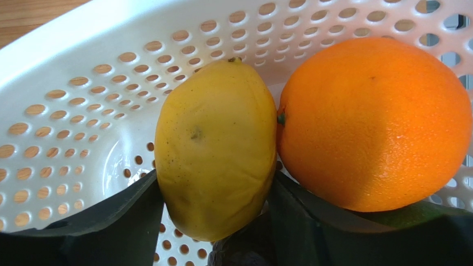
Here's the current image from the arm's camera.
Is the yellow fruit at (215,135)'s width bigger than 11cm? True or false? False.
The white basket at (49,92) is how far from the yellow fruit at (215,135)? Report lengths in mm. My estimate is 68mm.
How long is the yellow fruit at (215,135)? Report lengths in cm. It's about 8.3cm long.
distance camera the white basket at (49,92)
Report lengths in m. 0.103m from the camera.
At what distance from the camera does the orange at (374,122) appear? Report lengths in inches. Depth: 3.6in.
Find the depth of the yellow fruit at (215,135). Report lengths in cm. Roughly 10.5cm from the viewpoint.
